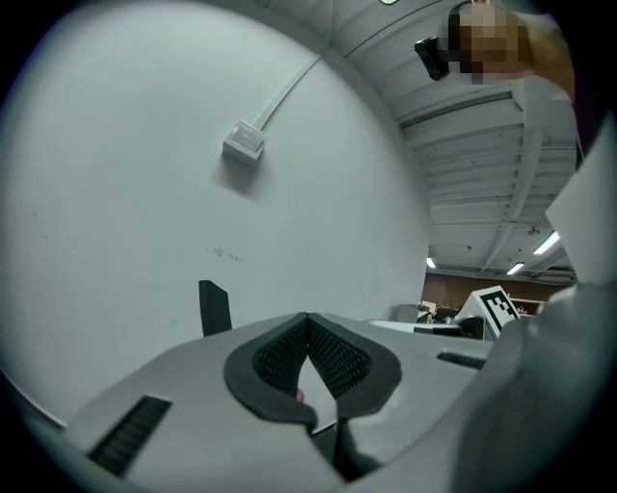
Operator: How far is point [310, 266] from where the picture was taken in centimetres? Answer in a sentence.
Robot: In this image, the depth of point [310, 266] is roughly 45.8 cm.
Operator: Which is farther from the spot the photo was taken from, point [189, 185] or point [290, 262]? Answer in a sentence.
Robot: Out of point [189, 185] and point [290, 262], the one further from the camera is point [290, 262].
Operator: Relative to the camera, is point [237, 252] nearer than point [201, 224]? Return a boolean.
Robot: False
Operator: When you look at this photo, can you tell me which of the two, point [417, 182] or point [363, 232], is positioned farther away from the camera that took it? Answer in a sentence.
Robot: Of point [417, 182] and point [363, 232], the one farther from the camera is point [417, 182].
